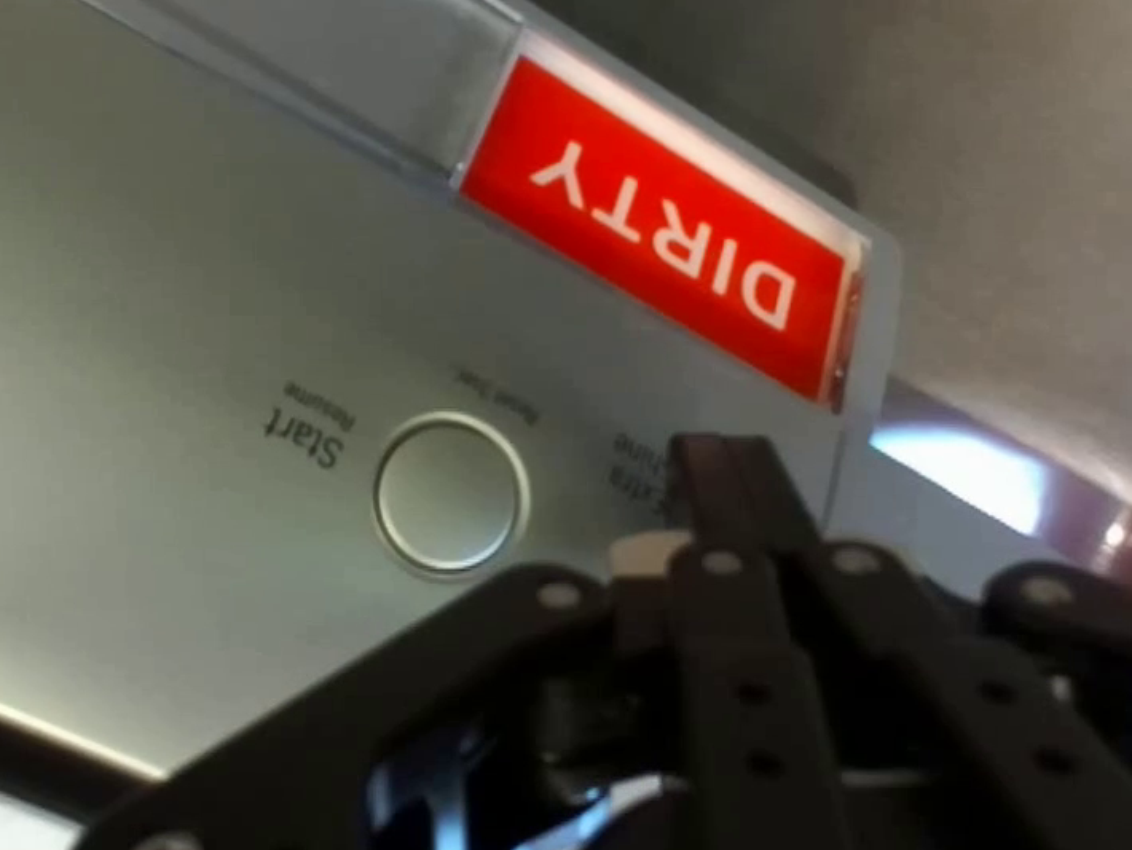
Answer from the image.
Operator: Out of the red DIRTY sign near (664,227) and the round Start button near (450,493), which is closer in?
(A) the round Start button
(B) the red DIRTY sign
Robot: A
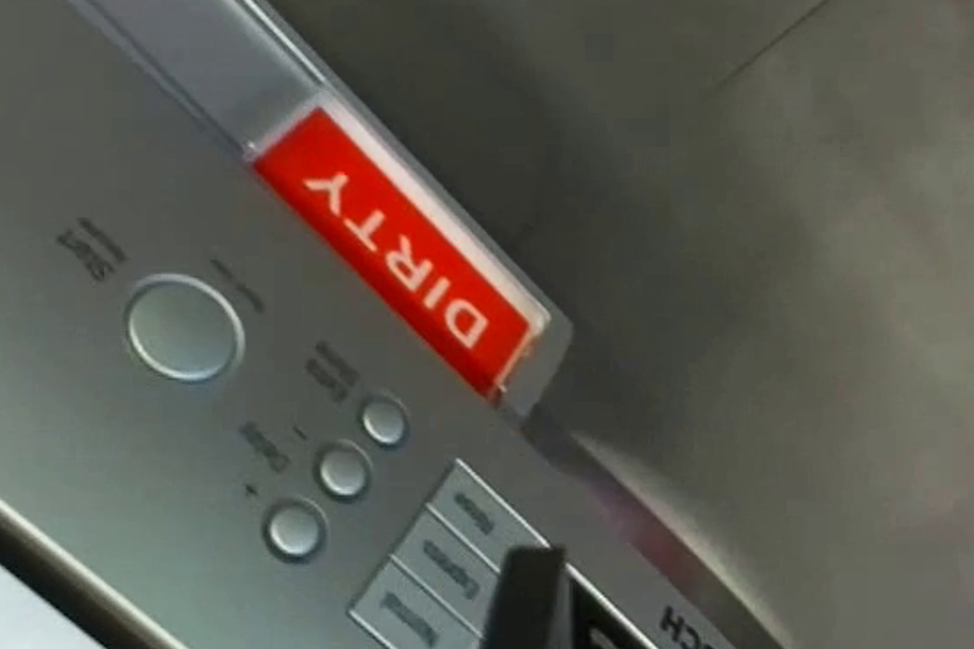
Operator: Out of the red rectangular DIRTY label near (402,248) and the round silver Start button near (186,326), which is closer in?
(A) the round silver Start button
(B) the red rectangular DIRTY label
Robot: A
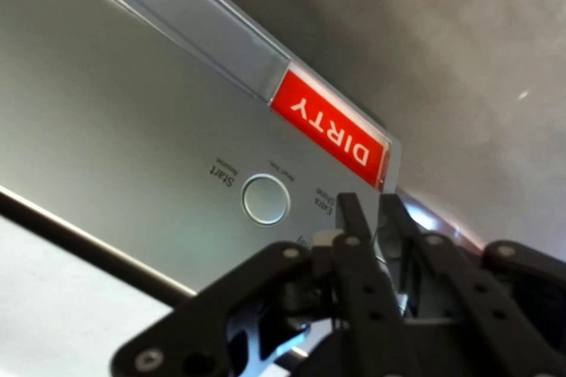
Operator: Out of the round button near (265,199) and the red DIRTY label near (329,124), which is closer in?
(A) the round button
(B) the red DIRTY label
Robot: A
